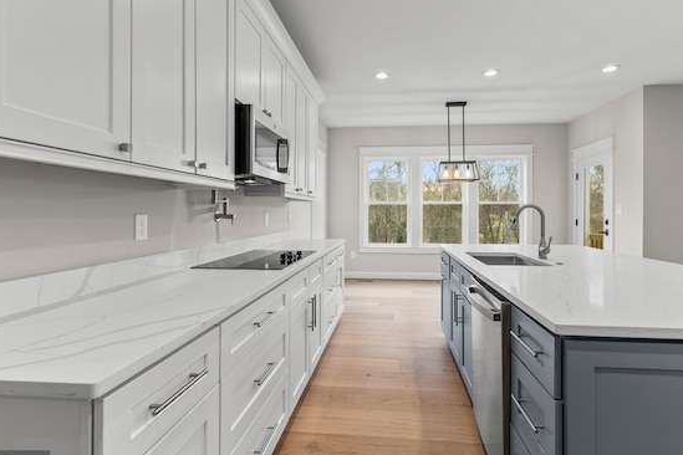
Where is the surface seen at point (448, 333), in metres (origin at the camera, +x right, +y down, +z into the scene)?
(0.91, 0.90, 3.03)

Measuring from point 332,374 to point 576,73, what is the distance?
395cm

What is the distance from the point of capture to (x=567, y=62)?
3434 millimetres

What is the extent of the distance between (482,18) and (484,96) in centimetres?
202

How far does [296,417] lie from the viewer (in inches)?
86.7

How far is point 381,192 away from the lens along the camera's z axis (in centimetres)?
642

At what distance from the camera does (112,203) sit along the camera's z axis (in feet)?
5.18

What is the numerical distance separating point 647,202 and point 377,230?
12.6 ft

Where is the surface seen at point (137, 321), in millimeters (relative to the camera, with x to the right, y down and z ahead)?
(-571, 262, 1058)

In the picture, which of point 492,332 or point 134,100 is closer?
point 134,100

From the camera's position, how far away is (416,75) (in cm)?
383

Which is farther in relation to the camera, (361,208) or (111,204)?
(361,208)

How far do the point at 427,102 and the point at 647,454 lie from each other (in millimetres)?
4505

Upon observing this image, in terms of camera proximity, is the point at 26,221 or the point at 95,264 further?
the point at 95,264

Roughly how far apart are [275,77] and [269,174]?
33.1 inches

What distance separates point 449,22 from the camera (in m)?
2.74

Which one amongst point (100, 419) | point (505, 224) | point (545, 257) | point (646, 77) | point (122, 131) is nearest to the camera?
point (100, 419)

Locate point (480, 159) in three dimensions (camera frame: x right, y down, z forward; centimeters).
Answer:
(243, -118, 605)

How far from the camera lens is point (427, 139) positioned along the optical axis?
6144mm

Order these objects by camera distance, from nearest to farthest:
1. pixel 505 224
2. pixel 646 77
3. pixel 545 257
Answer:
pixel 545 257 < pixel 646 77 < pixel 505 224

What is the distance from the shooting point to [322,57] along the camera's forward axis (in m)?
3.46

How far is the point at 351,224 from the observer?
253 inches

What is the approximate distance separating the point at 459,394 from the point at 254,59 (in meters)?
2.57
